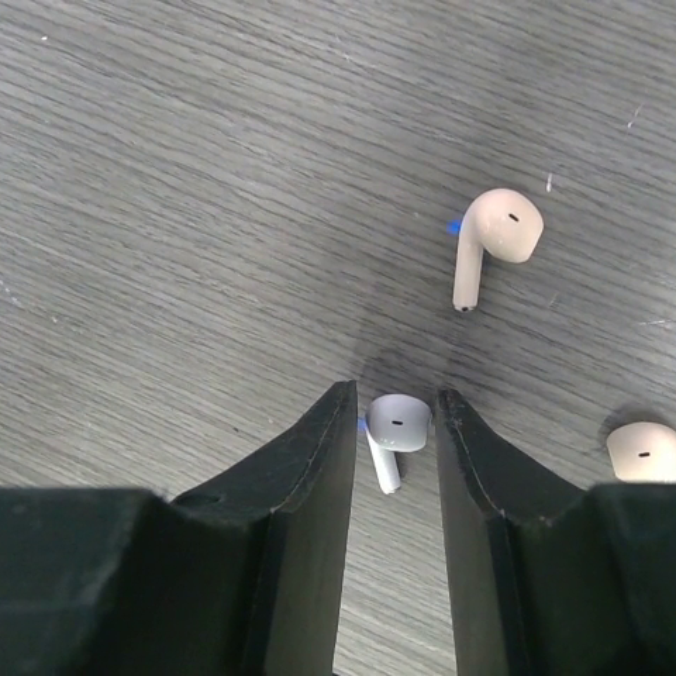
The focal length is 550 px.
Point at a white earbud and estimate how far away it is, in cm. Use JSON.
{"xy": [503, 224], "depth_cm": 12.2}
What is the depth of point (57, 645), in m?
0.03
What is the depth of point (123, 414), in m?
0.17
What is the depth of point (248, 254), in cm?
15.1
